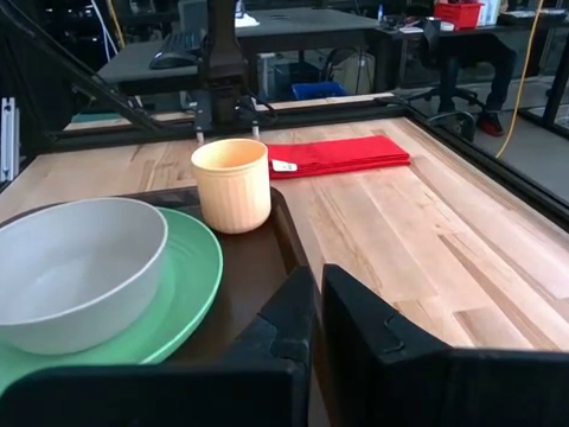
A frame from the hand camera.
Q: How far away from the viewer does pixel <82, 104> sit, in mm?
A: ~803 millimetres
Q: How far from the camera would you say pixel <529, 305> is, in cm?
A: ~34.3 centimetres
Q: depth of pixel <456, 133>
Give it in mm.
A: ~682 millimetres
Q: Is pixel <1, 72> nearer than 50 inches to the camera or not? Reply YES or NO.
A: YES
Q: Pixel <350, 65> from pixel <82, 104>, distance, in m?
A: ~2.815 metres
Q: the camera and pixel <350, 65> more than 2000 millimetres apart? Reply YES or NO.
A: YES
